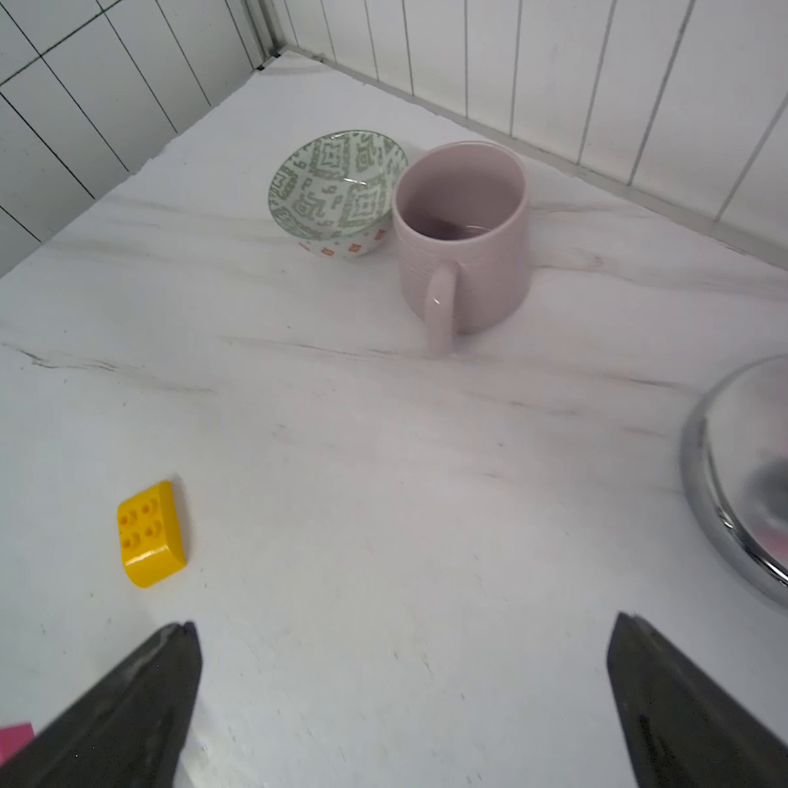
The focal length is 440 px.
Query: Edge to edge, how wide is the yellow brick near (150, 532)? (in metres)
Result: 0.038 metres.
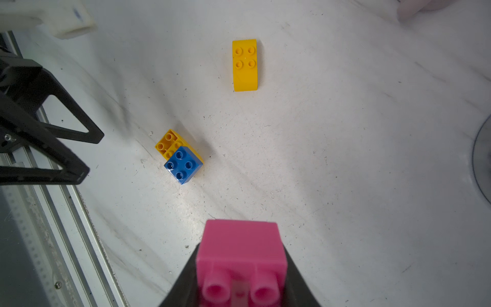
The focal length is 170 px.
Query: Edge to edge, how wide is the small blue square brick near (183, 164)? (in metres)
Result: 0.035 metres.
